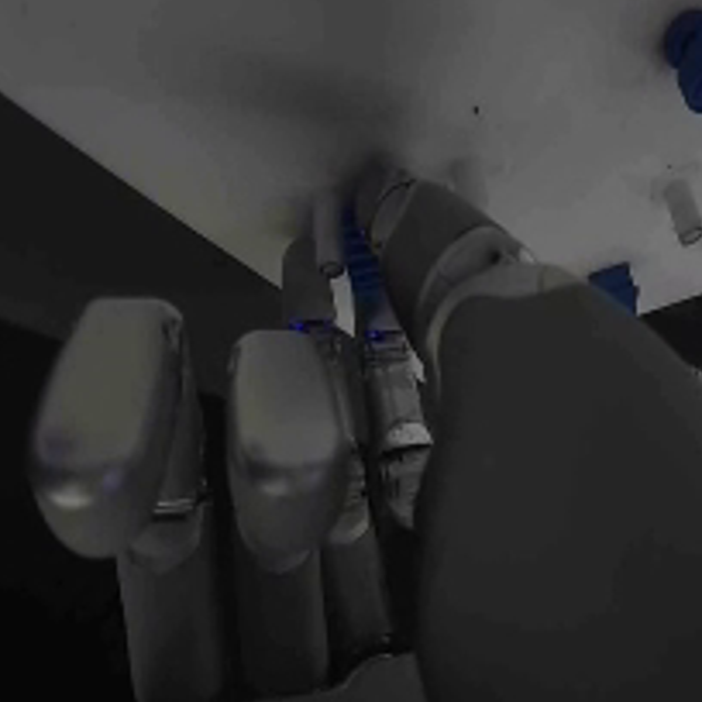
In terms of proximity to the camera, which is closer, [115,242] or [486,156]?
[486,156]

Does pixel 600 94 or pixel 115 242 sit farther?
pixel 115 242

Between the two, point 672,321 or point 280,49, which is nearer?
point 280,49

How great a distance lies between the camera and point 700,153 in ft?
0.363

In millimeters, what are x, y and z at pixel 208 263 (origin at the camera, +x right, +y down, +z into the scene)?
(-50, -24, 158)

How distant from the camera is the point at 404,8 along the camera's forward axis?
0.274ft

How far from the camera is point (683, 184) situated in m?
0.122

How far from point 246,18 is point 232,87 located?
15 millimetres

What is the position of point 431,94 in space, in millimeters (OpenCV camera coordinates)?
(17, -48, 101)

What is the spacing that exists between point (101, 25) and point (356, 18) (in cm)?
5.2

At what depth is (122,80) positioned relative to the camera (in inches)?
3.64

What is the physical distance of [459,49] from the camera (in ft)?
0.300

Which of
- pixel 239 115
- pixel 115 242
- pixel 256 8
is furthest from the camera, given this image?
pixel 115 242

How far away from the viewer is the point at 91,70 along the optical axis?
0.291ft

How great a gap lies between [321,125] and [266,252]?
2.00 inches

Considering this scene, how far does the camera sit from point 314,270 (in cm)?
14.5

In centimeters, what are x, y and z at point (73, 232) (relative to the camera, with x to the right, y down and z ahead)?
(-9.0, -3.0, 13.7)

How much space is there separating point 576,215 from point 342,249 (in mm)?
79

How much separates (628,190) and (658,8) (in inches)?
2.44

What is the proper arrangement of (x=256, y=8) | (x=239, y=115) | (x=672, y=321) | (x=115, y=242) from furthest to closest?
1. (x=672, y=321)
2. (x=115, y=242)
3. (x=239, y=115)
4. (x=256, y=8)

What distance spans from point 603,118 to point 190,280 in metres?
0.142

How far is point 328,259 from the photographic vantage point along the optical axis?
13.5 cm

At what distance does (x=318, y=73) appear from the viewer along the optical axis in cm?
9.6
